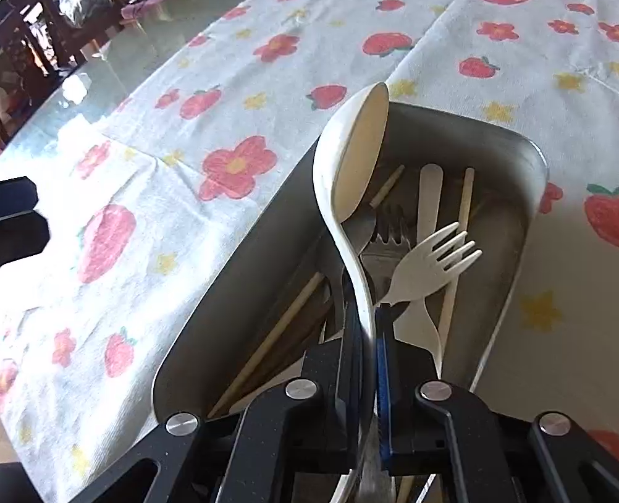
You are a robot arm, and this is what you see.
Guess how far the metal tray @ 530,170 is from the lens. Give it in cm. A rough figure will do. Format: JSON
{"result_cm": 17}
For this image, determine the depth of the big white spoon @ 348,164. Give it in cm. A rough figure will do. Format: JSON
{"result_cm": 14}
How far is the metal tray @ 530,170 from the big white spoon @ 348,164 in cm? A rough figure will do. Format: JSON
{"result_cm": 10}
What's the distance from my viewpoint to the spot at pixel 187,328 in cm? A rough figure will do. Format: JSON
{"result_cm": 17}
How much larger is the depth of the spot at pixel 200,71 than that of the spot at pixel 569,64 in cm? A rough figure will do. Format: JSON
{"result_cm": 15}
